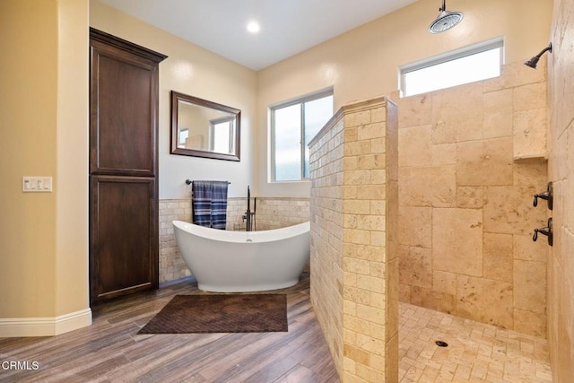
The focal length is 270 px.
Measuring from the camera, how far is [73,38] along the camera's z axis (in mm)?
2141

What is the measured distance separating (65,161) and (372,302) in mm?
2424

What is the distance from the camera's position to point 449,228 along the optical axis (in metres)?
2.39

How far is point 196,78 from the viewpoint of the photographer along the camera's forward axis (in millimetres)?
3551

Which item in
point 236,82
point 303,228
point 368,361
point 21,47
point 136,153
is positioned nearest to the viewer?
point 368,361

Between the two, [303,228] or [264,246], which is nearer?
[264,246]

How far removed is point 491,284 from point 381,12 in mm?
2881

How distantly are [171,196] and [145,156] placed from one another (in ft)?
2.08

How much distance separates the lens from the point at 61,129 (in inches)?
81.7

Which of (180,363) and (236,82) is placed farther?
(236,82)

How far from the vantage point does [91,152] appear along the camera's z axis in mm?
2439

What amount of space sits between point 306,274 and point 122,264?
2.12m

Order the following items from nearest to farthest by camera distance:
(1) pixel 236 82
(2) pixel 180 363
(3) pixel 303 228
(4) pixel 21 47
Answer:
1. (2) pixel 180 363
2. (4) pixel 21 47
3. (3) pixel 303 228
4. (1) pixel 236 82

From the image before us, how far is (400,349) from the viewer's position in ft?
6.12

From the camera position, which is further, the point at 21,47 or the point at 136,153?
the point at 136,153

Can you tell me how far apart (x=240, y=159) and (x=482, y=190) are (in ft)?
9.86

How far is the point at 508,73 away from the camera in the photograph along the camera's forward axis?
211cm

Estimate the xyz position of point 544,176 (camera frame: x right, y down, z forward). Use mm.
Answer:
(1907, -113, 1986)

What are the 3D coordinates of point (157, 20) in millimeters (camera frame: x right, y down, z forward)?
(-1475, -1950, 3057)

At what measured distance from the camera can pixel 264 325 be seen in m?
2.18

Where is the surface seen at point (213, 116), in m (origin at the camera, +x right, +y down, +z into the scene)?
(-1.04, -1.05, 3.76)

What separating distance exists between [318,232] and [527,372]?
1.53 meters

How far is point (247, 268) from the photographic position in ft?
9.24
